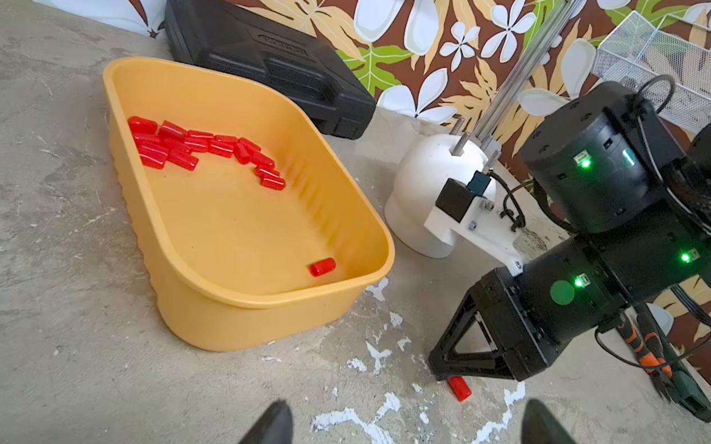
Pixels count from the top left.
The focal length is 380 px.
The camera sees the spot at pixel (474,49) at a depth of 78.3 cm.
Relative to the camera, the spot at pixel (297,160) sits at a depth of 39.3 cm.
The additional distance from the camera to the spot at pixel (681,1), beyond the spot at pixel (51,158), is 30.3 cm.
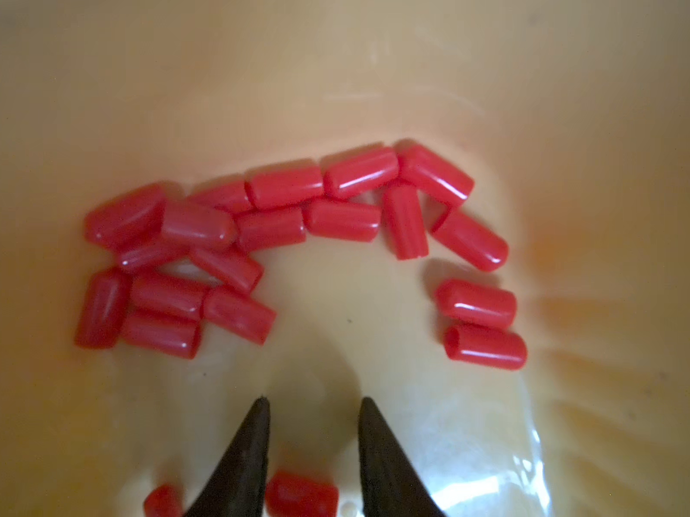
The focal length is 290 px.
The camera sees the spot at pixel (199,306) at a depth of 8.4 cm.
Relative to the camera, the spot at pixel (80,456) sits at a depth of 7.8 cm.
The additional distance from the camera to the spot at pixel (364,300), beyond the spot at pixel (397,476), is 3.1 cm.
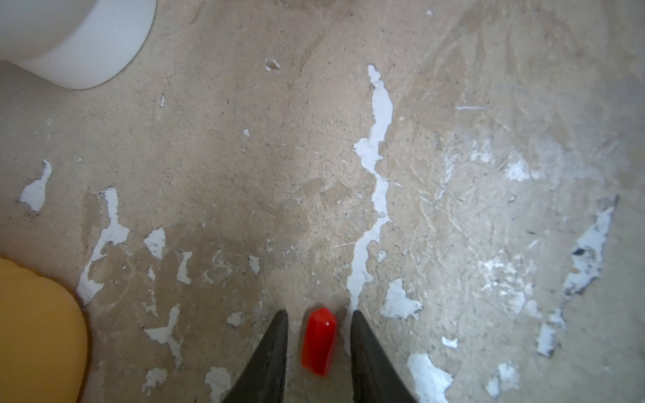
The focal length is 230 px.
The camera sees the spot at pixel (227,156) at a depth of 12.3 cm.
Relative to the camera, the spot at pixel (494,213) sits at a depth of 9.7 cm.
The additional distance from the camera to the spot at pixel (86,226), beyond the spot at pixel (550,124), is 3.6 cm.
